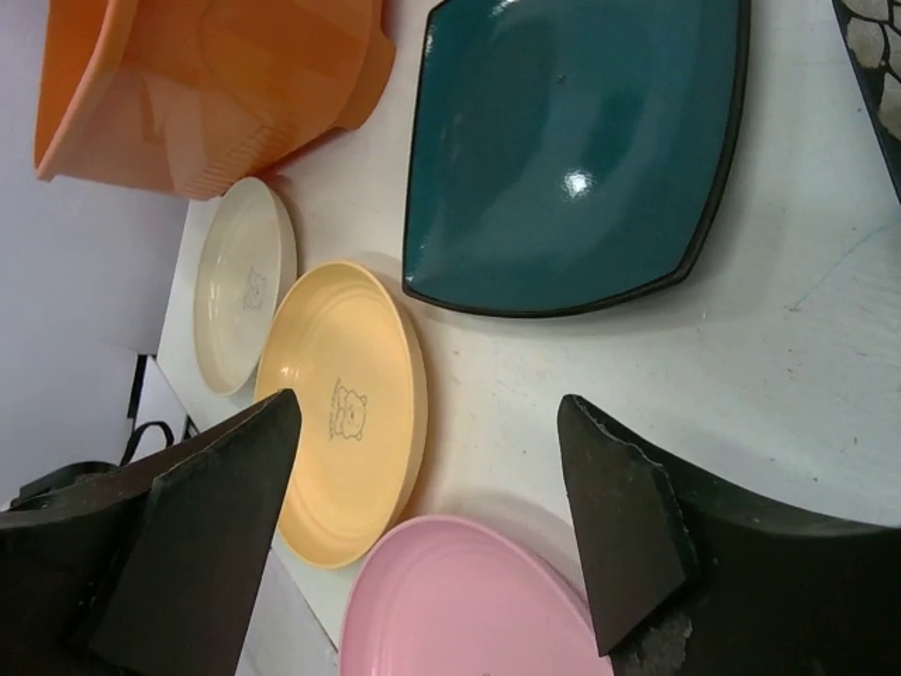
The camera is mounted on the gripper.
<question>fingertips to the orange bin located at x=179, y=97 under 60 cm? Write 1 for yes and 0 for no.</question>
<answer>1</answer>
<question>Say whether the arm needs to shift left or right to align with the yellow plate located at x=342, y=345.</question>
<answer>Left</answer>
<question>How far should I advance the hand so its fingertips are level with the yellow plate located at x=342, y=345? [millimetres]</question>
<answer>166 mm</answer>
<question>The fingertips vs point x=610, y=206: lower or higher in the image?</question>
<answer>Lower</answer>
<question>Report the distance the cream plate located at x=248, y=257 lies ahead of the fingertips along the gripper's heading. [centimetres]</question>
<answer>31.8 cm</answer>
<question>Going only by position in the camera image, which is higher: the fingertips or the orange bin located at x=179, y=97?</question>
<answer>The orange bin located at x=179, y=97</answer>
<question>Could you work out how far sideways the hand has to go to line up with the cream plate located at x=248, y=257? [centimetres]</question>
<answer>Left: 19.1 cm</answer>
